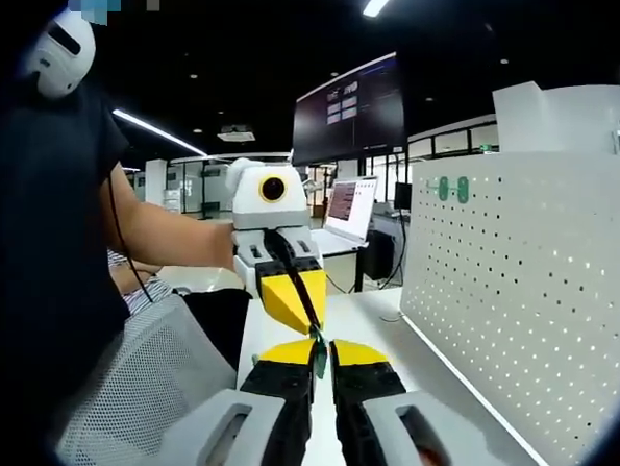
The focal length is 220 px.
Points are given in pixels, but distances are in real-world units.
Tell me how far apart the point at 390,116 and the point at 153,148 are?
250.36 inches

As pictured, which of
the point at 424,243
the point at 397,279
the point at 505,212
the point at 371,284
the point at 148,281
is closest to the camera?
the point at 505,212

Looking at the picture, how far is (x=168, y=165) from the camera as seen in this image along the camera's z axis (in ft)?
17.140

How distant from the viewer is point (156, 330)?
21.7 cm

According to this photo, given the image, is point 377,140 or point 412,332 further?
point 377,140

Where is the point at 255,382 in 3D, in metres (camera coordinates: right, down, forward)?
(-0.019, 0.050, 0.061)

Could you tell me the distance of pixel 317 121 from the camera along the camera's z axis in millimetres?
834

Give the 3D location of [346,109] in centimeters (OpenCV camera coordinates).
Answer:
(12.5, -43.7, 68.7)

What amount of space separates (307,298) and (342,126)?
0.725 metres

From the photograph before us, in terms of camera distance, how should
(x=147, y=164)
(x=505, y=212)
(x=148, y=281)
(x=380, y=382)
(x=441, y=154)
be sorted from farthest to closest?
1. (x=147, y=164)
2. (x=441, y=154)
3. (x=148, y=281)
4. (x=505, y=212)
5. (x=380, y=382)

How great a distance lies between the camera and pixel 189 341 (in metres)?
0.264

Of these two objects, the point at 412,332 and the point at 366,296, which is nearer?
the point at 412,332

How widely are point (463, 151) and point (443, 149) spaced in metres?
0.515

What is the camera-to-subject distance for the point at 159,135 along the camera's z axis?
384.4cm

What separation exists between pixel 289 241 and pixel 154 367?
0.800ft

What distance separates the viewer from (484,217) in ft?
0.820

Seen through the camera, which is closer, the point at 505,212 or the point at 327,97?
the point at 505,212

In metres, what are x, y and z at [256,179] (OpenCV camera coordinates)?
(-0.051, -0.050, 0.201)

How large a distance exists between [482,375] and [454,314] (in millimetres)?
128

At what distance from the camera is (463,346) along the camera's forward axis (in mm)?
269

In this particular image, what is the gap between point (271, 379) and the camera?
2.48 inches

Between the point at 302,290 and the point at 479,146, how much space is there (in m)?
4.183

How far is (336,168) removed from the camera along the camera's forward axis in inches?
161.41
